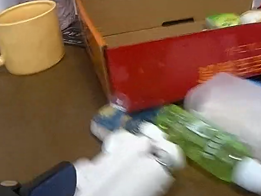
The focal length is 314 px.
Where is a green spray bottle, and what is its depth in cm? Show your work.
Location: (204, 144)
Endpoints: (211, 173), (233, 135)
Apparent size = √((233 − 211)² + (173 − 135)²) = 44 px
Real size ≈ 3.5 cm
Depth = focal length × real size ÷ apparent size = 314 × 3.5 ÷ 44 = 25.0 cm
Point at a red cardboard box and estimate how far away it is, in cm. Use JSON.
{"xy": [213, 61], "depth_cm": 30.2}
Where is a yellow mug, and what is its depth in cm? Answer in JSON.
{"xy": [25, 37], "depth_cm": 36.2}
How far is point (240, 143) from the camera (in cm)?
24.0
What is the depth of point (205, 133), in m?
0.246
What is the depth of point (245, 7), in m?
0.555
